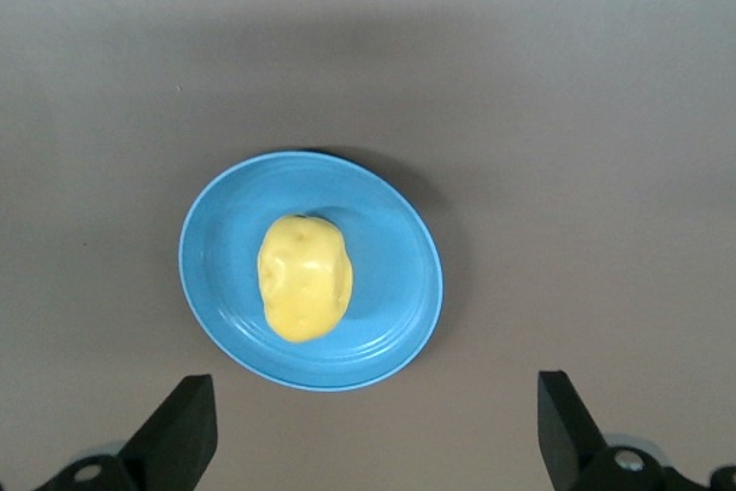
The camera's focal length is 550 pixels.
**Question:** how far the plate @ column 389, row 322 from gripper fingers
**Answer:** approx 27.3 centimeters

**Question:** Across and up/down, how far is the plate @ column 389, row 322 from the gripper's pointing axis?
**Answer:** left 0.6 centimeters; down 8.0 centimeters

